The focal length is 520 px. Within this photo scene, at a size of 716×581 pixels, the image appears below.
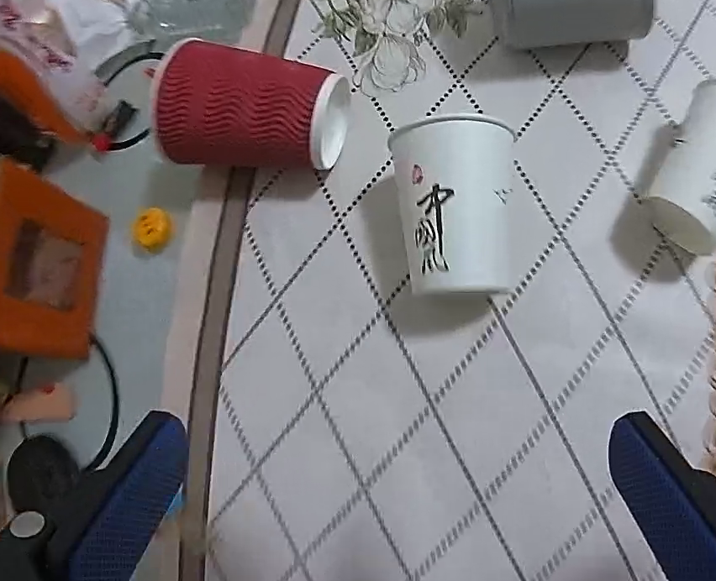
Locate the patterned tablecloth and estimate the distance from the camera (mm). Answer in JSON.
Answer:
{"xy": [475, 451], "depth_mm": 279}

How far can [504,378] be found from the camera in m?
0.285

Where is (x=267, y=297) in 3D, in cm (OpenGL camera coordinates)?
(-5.8, -0.5, -32.8)

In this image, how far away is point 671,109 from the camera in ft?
0.964

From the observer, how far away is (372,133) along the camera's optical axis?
0.338 metres

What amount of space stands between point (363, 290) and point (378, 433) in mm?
87

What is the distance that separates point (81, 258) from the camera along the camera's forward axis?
347mm

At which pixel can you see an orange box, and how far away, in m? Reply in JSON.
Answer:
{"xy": [18, 262], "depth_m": 0.285}

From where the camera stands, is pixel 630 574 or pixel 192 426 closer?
pixel 630 574

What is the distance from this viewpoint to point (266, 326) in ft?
1.063

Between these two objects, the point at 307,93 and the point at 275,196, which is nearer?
the point at 307,93

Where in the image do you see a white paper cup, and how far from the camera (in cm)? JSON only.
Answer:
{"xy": [455, 207], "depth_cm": 25.1}

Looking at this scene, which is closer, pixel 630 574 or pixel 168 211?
pixel 630 574

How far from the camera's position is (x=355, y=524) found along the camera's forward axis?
0.285 metres

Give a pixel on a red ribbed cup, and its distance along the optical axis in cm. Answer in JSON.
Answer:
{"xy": [244, 114], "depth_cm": 28.6}

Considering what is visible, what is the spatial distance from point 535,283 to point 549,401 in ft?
0.231

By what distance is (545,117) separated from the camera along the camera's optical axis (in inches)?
12.34

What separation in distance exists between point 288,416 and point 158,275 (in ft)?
0.468

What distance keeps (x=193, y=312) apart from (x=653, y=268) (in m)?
0.298

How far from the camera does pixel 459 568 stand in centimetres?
26.5

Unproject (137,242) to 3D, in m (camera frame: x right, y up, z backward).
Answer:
(-0.162, 0.034, -0.353)
